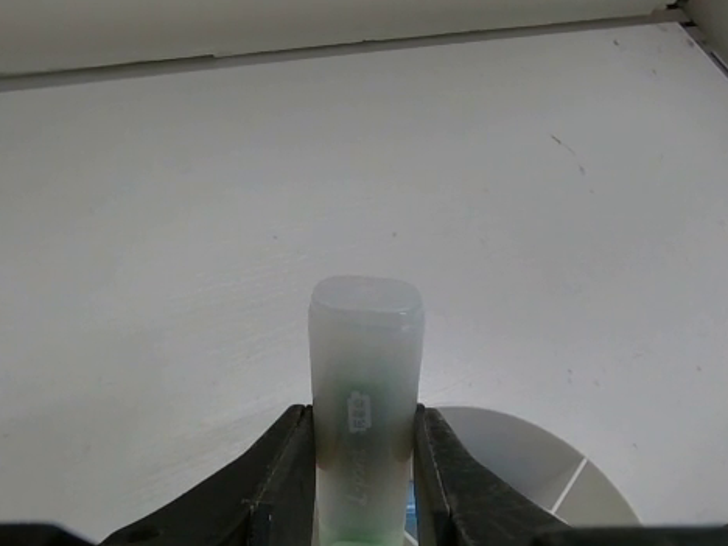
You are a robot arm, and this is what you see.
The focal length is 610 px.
gap fingertips the green highlighter seen at <364, 319> (mm): 37
